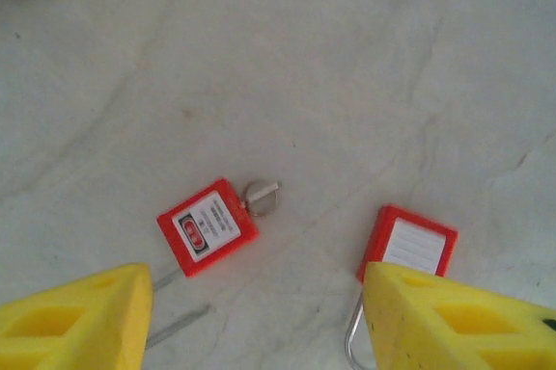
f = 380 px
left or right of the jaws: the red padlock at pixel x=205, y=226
The red padlock at pixel x=205, y=226? left.
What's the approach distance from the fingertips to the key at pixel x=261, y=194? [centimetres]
Something like 12.1 centimetres.
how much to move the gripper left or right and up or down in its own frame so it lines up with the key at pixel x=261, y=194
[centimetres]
Aligning the claw with the key at pixel x=261, y=194 in the end effector's frame takes 0.4 centimetres to the right and 5.6 centimetres down.
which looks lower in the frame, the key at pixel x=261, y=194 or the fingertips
The fingertips are lower in the frame.
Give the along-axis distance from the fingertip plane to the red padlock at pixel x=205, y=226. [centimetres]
9.8 centimetres in the pointing direction.
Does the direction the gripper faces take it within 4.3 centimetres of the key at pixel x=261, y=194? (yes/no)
no
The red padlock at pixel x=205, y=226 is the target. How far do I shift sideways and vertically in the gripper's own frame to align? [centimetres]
Move 2.8 centimetres to the left and 6.2 centimetres down.
